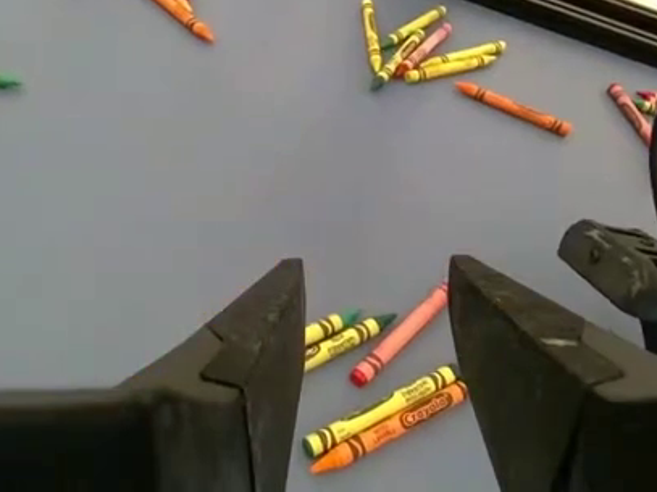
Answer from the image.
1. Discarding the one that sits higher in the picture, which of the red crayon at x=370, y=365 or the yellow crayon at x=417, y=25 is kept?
the red crayon
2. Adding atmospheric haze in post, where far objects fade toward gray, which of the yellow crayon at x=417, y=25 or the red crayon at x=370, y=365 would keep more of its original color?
the red crayon
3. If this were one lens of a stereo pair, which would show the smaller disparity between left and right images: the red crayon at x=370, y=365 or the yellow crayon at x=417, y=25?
the yellow crayon
